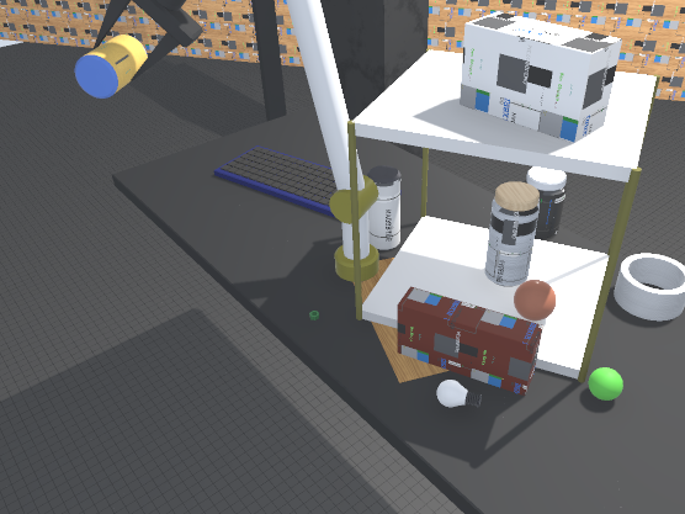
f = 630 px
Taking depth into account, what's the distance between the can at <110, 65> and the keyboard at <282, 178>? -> Approx. 37.9 centimeters.
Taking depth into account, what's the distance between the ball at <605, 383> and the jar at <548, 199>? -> Approx. 35.3 centimeters.
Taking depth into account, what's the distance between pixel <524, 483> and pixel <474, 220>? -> Approx. 53.0 centimeters.
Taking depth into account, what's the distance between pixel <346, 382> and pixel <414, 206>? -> Approx. 44.2 centimeters.
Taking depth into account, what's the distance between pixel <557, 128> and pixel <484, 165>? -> Approx. 213.5 centimeters.
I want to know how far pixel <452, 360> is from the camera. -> Approx. 80.2 centimeters.
